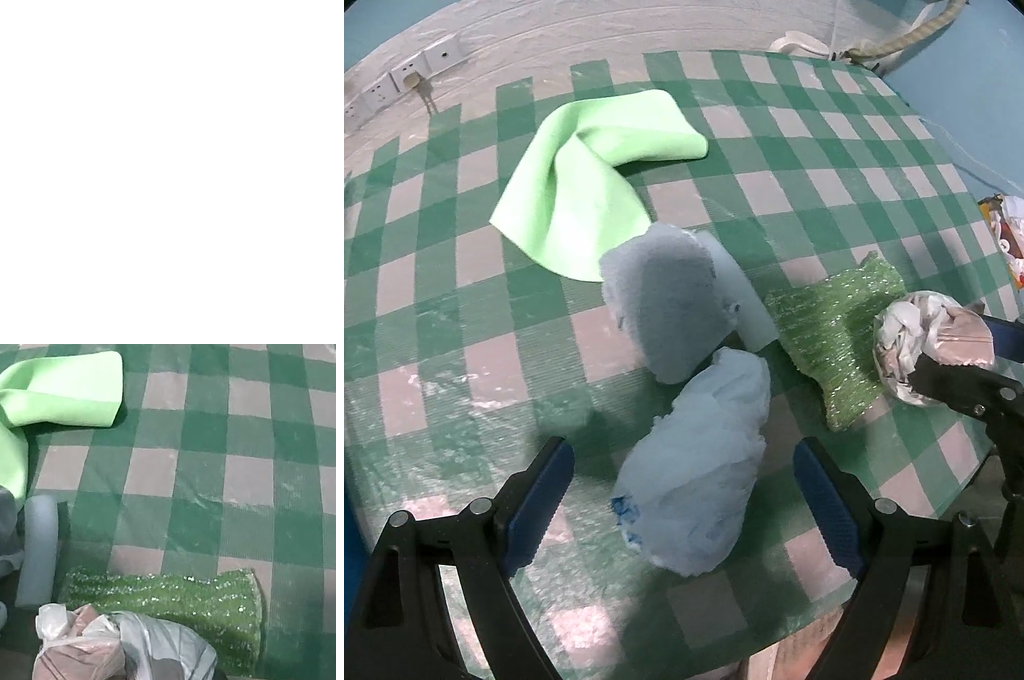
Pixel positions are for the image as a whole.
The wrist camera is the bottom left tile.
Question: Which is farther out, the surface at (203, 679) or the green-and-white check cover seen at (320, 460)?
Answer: The green-and-white check cover seen at (320, 460)

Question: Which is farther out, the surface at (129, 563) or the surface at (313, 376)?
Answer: The surface at (313, 376)

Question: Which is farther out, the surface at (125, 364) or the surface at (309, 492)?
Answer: The surface at (125, 364)

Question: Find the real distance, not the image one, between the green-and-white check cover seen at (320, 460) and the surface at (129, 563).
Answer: 13.8 cm

